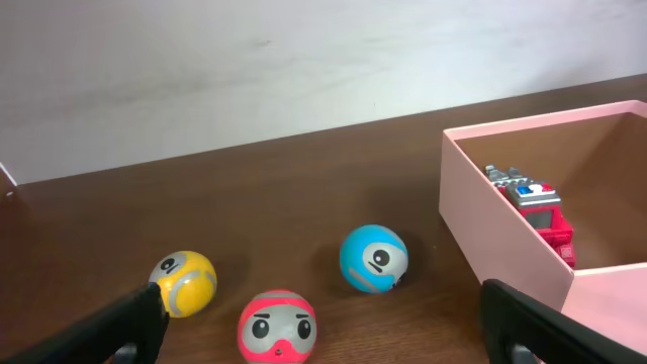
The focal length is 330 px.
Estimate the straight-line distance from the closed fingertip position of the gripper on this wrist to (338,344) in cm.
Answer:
19.0

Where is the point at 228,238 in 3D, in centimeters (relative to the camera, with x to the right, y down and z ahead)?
(-11.5, 6.6, 39.3)

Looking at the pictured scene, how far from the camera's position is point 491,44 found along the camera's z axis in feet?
1.849

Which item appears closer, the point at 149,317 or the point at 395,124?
the point at 149,317

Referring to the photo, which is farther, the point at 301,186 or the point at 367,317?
the point at 301,186

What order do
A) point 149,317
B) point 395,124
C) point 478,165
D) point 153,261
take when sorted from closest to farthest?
point 149,317 → point 478,165 → point 153,261 → point 395,124

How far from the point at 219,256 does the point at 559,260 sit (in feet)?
1.032

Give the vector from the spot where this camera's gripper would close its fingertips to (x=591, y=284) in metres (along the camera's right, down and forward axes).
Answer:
(0.141, 0.020, 0.075)

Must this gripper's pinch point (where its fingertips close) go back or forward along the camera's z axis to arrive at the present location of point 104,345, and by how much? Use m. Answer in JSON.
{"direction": "back", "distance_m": 0.026}

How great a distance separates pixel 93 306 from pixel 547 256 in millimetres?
402

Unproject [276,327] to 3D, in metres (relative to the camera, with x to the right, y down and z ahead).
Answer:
(-0.032, 0.097, 0.220)

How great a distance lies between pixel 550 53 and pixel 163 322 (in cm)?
71.5

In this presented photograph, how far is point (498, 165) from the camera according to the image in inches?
13.43

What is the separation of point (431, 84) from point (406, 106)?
57mm

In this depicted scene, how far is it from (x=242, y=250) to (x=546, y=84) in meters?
0.618

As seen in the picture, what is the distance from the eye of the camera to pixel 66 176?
617mm

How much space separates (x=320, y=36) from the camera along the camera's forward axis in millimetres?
535

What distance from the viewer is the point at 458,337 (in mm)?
250

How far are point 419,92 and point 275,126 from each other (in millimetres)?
269

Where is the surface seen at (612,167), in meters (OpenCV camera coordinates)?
(0.298, -0.016, 0.337)

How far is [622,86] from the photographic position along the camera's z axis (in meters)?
0.580

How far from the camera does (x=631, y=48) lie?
1.929 feet

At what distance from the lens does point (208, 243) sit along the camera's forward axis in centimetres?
39.1

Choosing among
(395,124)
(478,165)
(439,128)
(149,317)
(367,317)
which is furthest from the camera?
(395,124)

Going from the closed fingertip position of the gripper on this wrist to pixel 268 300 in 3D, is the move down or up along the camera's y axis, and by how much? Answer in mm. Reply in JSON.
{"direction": "down", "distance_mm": 50}

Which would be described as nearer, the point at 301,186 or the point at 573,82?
the point at 301,186

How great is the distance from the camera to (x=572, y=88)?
0.603m
